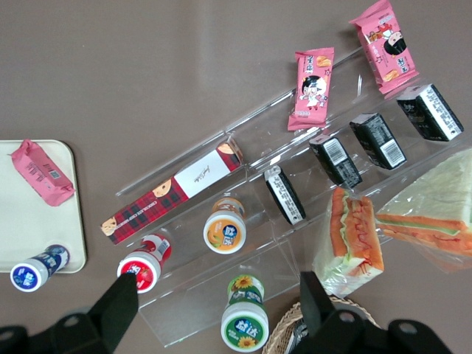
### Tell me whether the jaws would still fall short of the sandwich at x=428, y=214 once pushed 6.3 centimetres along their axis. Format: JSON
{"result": true}

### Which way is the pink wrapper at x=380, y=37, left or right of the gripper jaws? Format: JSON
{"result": "right"}

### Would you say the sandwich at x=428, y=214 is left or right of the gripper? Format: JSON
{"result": "right"}

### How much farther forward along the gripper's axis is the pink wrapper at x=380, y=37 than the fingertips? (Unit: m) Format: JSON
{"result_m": 0.281}

